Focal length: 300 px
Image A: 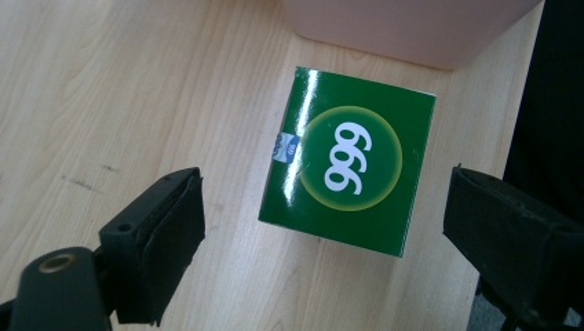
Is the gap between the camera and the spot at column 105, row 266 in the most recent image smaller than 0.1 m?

Yes

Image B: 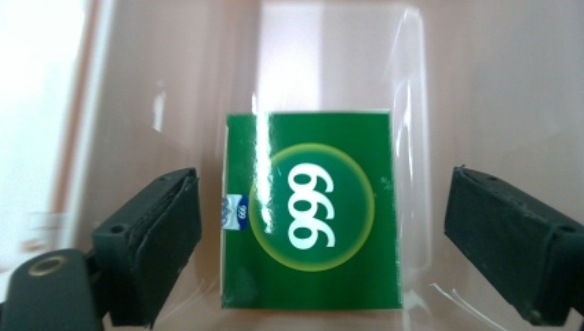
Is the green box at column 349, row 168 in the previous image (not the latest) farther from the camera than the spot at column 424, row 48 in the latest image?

No

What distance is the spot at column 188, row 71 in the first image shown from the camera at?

0.241 m

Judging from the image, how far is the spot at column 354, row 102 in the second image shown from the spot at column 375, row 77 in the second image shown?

0.027 m

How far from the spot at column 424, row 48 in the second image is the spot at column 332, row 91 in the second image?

0.082 m

